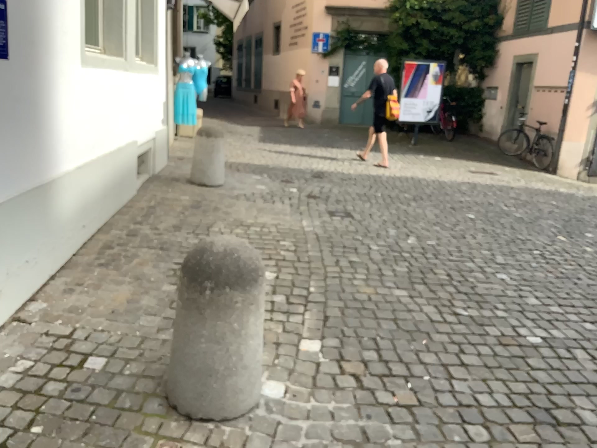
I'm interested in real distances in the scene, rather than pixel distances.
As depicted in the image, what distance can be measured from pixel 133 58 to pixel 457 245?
345cm

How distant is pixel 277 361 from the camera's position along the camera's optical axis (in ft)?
7.97

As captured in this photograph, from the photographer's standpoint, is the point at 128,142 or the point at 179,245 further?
the point at 128,142

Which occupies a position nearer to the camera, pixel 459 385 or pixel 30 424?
pixel 30 424

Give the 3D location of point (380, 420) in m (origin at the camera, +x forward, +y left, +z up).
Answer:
(2.07, -0.36, -0.81)

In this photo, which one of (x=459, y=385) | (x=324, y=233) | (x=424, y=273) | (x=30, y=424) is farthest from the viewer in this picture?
(x=324, y=233)

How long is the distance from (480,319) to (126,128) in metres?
3.33

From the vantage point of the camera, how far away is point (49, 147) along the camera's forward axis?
2857mm

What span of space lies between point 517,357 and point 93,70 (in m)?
3.33

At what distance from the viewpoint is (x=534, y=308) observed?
11.1ft

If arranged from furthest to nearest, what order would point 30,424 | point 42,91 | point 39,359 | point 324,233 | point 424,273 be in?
1. point 324,233
2. point 424,273
3. point 42,91
4. point 39,359
5. point 30,424

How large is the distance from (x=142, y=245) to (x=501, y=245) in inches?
129

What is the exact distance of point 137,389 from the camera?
2.08 meters

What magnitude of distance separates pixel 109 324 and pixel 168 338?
12.7 inches

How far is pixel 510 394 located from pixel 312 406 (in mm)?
971

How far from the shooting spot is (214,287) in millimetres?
1849

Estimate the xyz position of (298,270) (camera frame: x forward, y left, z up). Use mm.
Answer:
(3570, -35, -331)

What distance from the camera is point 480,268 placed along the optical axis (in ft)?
13.2

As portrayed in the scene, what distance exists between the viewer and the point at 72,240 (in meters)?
3.26

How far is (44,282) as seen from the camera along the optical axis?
2.85 m

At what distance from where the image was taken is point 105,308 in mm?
2721

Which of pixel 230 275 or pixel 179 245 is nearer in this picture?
pixel 230 275

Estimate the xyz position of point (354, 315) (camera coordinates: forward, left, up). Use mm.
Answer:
(2977, -362, -539)
